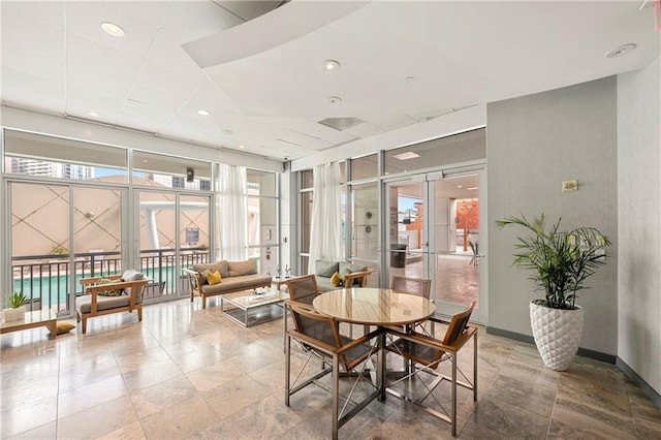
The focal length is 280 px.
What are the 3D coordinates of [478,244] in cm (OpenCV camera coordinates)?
(226, 37, 426)

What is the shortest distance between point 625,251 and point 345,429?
10.7 ft

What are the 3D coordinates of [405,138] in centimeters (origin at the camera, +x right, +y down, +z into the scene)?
(137, -148, 510)

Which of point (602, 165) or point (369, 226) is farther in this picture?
point (369, 226)

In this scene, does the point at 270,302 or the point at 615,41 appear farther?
the point at 270,302

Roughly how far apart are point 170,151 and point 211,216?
160 cm

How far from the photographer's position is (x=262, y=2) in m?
2.39

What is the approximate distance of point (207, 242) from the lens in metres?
6.43

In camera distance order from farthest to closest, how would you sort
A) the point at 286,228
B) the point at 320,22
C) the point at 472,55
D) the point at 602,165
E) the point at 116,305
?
the point at 286,228 → the point at 116,305 → the point at 602,165 → the point at 472,55 → the point at 320,22

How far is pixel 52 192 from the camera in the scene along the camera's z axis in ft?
15.4

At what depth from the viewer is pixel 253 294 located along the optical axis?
4.90 meters

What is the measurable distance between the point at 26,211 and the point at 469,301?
724cm

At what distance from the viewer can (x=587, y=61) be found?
8.21ft

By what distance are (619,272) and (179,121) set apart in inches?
250

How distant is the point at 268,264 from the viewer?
7.75m

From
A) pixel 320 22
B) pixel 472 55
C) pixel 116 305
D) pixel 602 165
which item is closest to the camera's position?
pixel 320 22

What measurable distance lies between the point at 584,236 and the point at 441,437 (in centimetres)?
275

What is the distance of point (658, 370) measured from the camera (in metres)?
2.34

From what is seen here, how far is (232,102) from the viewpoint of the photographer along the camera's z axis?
137 inches

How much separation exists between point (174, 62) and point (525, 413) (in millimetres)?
4704

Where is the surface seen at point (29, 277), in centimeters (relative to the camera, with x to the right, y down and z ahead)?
(-489, 93, 453)

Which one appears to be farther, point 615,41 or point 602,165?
point 602,165

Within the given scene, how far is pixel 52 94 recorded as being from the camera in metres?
3.81
